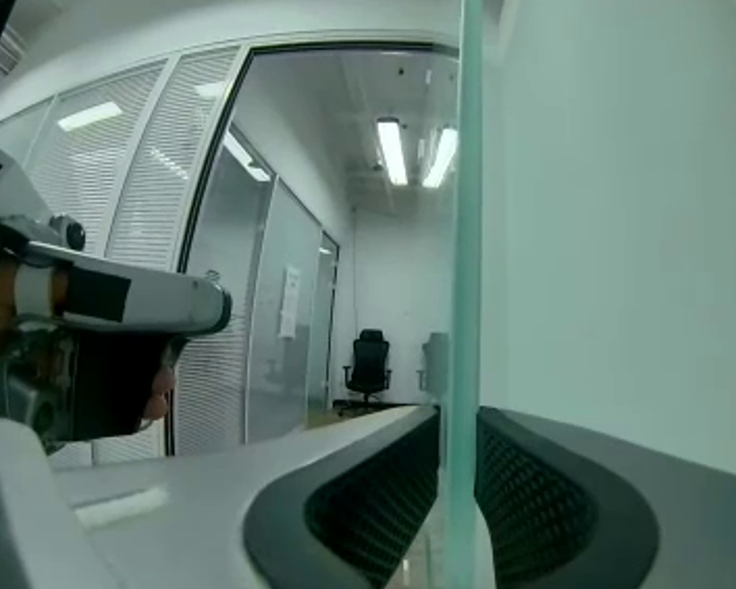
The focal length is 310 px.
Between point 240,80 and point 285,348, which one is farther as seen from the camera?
point 285,348

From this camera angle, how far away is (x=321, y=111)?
9.475 feet

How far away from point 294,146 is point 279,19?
1421 millimetres

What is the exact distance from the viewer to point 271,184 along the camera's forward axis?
89.24 inches

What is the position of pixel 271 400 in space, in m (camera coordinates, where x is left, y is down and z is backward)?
(0.777, 0.825, -2.530)

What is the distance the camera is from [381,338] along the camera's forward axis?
4.00 m

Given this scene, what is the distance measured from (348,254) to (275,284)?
5.895ft

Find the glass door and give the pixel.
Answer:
[466, 138]

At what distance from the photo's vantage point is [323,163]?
10.361 ft

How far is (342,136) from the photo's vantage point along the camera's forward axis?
334.5 centimetres

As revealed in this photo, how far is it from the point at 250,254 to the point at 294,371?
124.0 cm

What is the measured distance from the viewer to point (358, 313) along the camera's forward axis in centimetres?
417.4

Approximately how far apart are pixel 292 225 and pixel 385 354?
1.93m

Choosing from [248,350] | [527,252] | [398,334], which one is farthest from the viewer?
[398,334]

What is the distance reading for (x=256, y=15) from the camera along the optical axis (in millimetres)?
1106

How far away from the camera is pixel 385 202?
13.927 ft

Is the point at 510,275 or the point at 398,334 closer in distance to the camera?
the point at 510,275

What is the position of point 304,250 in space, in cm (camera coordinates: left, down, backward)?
(59.3, -39.6, -299.9)
